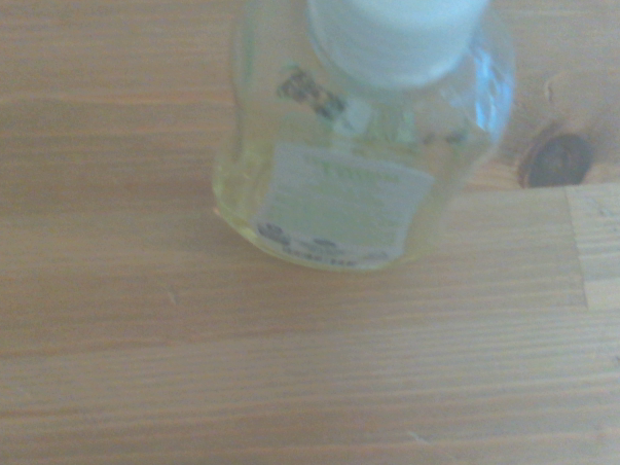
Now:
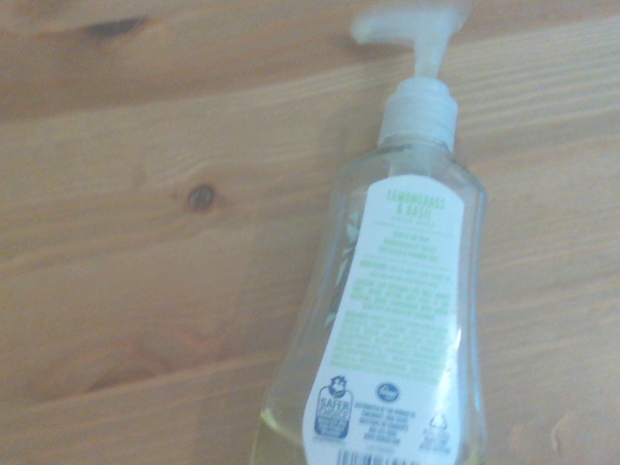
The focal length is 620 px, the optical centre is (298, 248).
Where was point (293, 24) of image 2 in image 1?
out of view
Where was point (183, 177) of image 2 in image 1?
out of view
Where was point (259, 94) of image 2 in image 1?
out of view
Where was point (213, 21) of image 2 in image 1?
out of view
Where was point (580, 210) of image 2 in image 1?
out of view
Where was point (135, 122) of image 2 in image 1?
out of view
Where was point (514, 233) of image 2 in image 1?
out of view
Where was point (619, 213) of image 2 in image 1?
out of view
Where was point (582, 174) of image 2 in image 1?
out of view
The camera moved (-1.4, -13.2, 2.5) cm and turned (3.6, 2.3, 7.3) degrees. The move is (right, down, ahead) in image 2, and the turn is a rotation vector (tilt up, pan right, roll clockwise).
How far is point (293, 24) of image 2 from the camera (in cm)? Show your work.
In image 1: out of view, so can't triangulate
Estimated depth ≈ 27.8 cm
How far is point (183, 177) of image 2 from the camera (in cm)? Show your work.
In image 1: out of view, so can't triangulate
Estimated depth ≈ 25.8 cm
